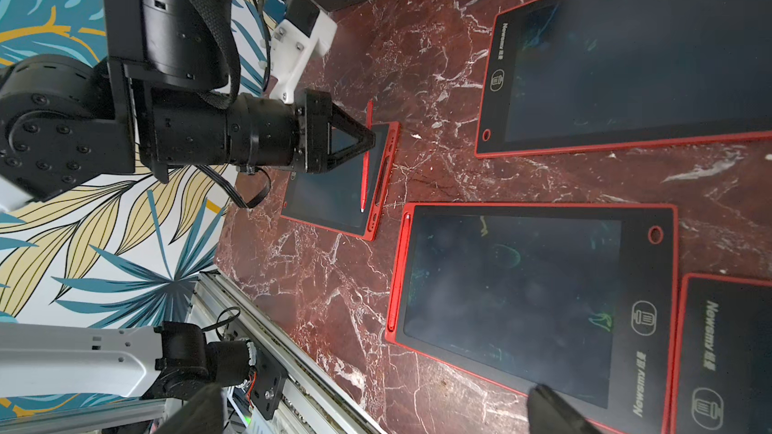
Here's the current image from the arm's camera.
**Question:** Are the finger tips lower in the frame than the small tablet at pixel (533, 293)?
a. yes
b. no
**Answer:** a

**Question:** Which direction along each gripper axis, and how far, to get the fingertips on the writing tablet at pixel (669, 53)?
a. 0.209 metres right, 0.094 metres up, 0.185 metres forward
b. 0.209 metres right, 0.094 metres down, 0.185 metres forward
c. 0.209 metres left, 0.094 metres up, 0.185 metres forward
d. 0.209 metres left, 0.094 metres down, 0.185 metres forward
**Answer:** a

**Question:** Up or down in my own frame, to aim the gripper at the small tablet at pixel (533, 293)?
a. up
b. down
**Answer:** b

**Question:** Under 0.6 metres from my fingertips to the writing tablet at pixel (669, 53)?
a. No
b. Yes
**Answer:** b

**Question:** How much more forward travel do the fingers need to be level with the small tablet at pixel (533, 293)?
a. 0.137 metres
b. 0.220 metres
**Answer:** a

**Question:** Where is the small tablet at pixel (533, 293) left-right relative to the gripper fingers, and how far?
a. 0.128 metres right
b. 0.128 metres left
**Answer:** a

